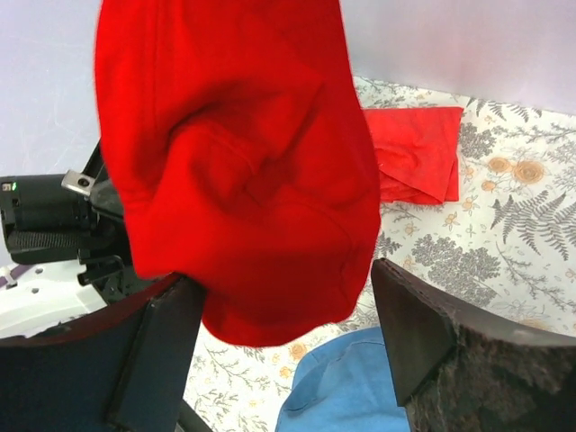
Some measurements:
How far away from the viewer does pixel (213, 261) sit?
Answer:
about 11.9 cm
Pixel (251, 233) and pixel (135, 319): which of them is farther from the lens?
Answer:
pixel (251, 233)
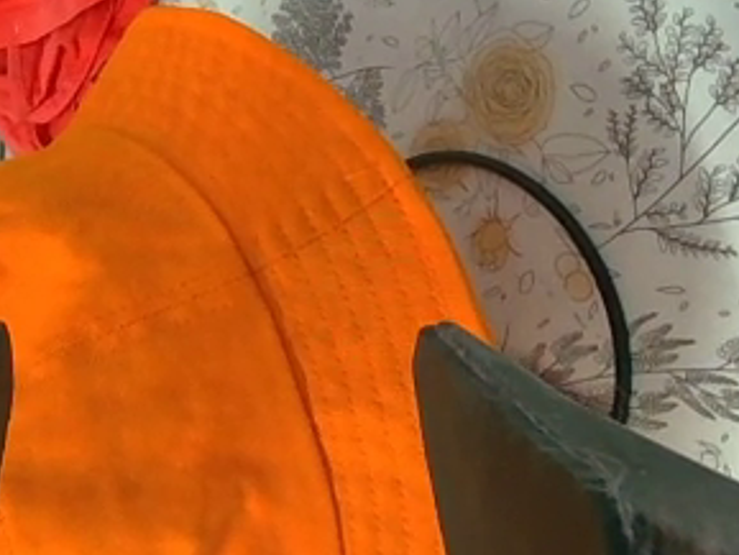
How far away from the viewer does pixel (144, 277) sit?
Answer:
about 23.8 cm
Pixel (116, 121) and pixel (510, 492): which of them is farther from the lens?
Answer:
pixel (116, 121)
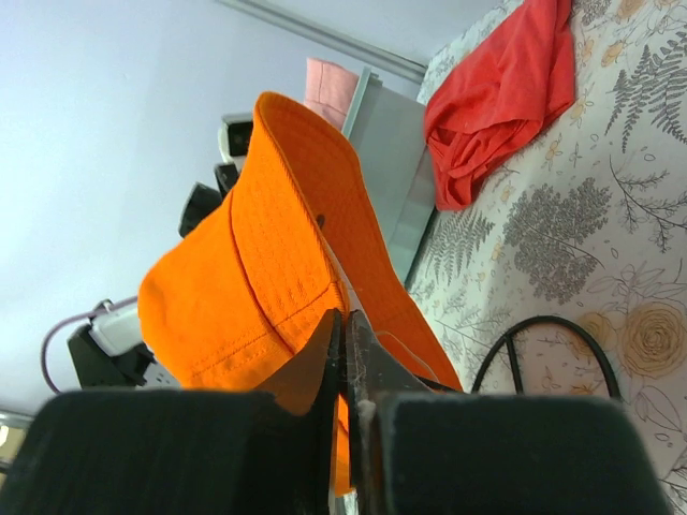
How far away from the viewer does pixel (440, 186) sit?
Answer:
about 49.7 cm
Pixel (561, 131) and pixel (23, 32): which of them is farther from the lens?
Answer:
pixel (23, 32)
